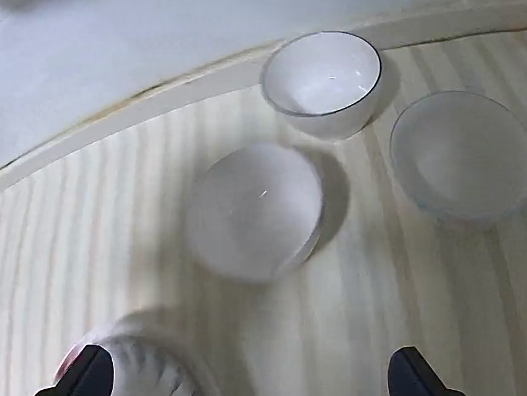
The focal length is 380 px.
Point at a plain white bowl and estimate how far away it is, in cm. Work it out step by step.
Pixel: (253, 211)
Opposite edges: (244, 281), (262, 143)
Span in the image = sqrt((262 - 244)^2 + (281 - 143)^2) = 139 px
Physical span: about 12.6 cm
Depth = focal length * physical span / span in the image = 380 * 12.6 / 139 = 34.4 cm
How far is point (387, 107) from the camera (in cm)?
35.9
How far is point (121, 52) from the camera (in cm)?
37.5
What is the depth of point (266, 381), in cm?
31.4
